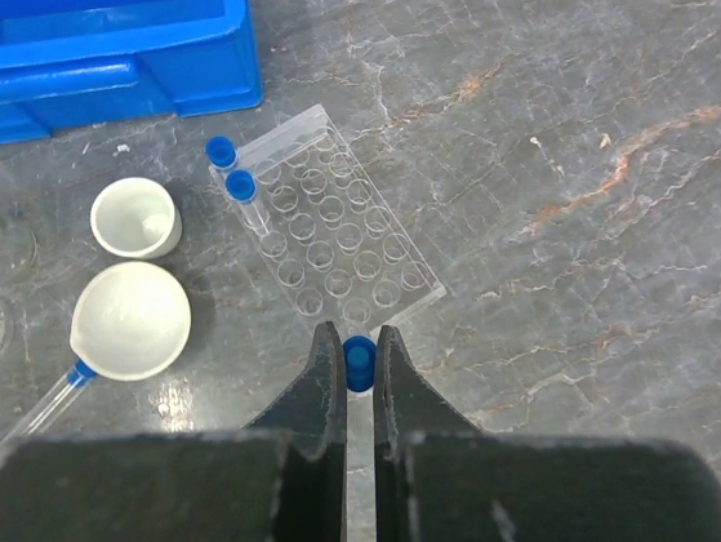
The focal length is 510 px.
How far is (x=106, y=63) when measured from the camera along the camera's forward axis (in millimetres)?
253

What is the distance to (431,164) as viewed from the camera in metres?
0.324

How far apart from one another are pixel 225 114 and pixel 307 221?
0.091 meters

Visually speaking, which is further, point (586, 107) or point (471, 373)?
point (586, 107)

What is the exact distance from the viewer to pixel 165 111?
1.052 ft

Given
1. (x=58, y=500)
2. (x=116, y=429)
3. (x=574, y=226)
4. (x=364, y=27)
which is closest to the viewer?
(x=58, y=500)

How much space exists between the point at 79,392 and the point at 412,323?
0.198m

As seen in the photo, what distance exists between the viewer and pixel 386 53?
0.339 m

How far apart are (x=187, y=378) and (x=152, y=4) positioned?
247mm

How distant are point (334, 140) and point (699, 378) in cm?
27.2

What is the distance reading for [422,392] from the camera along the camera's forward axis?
0.309ft

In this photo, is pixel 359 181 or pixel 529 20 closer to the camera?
pixel 359 181

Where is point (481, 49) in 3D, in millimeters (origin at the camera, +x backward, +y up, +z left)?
(-341, 151, -83)

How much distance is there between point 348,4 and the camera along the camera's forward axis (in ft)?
1.132

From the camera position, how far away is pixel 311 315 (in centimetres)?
30.5

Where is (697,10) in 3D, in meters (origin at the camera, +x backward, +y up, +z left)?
(-0.352, 0.187, -0.242)

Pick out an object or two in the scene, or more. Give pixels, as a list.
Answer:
- clear rack (347,248)

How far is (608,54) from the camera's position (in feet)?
1.125
